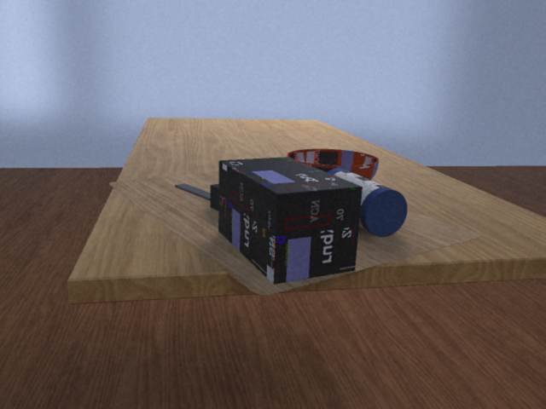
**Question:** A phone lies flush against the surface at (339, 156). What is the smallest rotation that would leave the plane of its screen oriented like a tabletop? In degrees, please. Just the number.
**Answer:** 82

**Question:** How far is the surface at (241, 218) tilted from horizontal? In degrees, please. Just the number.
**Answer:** 90

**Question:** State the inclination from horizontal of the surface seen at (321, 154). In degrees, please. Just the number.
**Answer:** 83

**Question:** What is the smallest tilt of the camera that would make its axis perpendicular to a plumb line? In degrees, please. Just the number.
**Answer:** 16

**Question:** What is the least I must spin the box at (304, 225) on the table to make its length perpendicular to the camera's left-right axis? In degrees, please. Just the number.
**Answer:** 26

